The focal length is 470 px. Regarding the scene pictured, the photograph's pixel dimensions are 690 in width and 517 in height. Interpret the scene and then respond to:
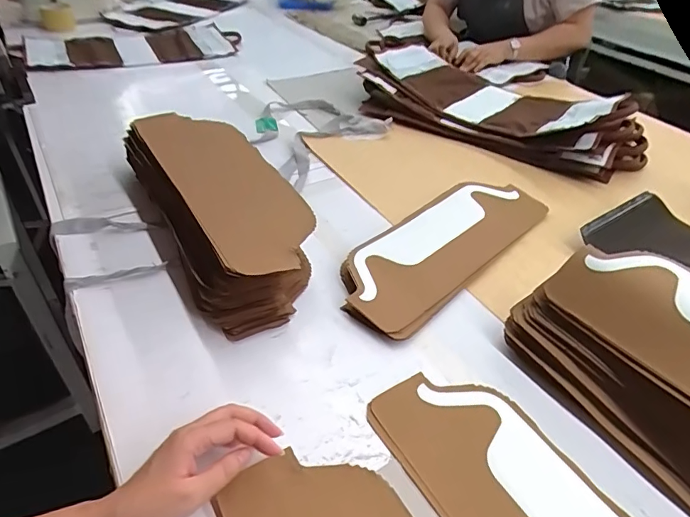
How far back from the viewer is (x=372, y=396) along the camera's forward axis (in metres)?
0.499

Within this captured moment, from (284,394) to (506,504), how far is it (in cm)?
23.5

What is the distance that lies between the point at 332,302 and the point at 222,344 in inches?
5.87

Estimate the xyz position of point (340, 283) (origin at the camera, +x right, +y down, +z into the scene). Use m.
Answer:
(-0.006, 0.034, 0.639)

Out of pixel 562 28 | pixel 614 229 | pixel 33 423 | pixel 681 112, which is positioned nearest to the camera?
pixel 614 229

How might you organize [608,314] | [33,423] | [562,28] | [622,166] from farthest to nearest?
[562,28] > [33,423] > [622,166] > [608,314]

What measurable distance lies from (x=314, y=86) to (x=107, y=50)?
0.543 metres

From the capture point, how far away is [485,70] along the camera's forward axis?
126.6 centimetres

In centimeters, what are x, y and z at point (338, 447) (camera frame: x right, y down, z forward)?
(-0.6, 18.3, 45.2)

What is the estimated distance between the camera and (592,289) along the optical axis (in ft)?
1.662

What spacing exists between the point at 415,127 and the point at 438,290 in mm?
508

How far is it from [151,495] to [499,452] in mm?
310

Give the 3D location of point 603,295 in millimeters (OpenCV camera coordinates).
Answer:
(275, 40, 498)

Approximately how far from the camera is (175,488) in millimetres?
359

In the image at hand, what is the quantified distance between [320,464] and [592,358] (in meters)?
0.297

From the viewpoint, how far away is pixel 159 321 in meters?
0.567

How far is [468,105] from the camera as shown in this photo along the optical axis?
1.048 metres

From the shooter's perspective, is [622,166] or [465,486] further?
[622,166]

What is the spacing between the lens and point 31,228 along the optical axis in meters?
1.451

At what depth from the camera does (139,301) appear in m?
0.586

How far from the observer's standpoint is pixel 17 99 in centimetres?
74.0

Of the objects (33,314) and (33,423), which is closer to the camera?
(33,314)

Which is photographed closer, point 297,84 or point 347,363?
point 347,363
